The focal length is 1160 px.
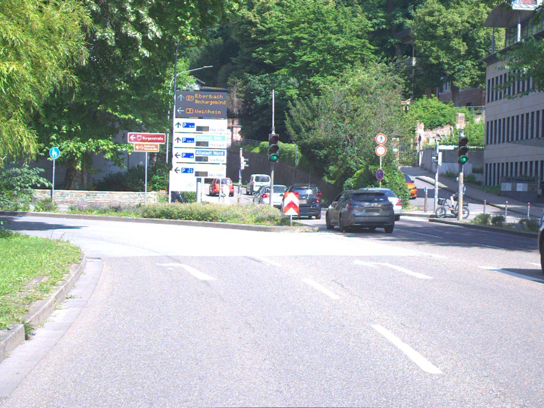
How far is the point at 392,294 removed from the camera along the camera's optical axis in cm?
1596

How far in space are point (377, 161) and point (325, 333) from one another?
51655mm

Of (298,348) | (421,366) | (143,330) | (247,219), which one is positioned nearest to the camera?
(421,366)

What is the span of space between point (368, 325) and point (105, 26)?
22.4 meters

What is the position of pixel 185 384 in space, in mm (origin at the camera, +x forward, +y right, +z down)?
(8762, -647, 1344)

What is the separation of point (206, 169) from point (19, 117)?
64.5ft

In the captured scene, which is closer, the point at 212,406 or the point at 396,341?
the point at 212,406

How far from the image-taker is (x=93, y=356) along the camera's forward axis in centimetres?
1000

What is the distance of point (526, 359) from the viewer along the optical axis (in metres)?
10.2

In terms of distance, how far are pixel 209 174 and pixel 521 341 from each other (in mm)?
35098

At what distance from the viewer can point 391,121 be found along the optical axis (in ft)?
232

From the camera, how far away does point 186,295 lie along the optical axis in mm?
15688

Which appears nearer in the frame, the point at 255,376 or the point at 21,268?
the point at 255,376

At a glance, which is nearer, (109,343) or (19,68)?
(109,343)

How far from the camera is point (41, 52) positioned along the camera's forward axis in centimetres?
2643

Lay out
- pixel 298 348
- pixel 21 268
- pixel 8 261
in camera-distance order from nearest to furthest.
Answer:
pixel 298 348, pixel 21 268, pixel 8 261

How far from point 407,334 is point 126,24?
24721 mm

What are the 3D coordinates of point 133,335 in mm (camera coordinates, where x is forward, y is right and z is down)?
(11496, -1367, 1282)

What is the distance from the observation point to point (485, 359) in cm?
1006

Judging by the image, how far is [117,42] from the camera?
33.3 meters

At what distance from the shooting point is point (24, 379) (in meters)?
8.88

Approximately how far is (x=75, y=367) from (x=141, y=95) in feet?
185

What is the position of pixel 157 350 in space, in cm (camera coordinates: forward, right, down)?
(1046, -102, 131)
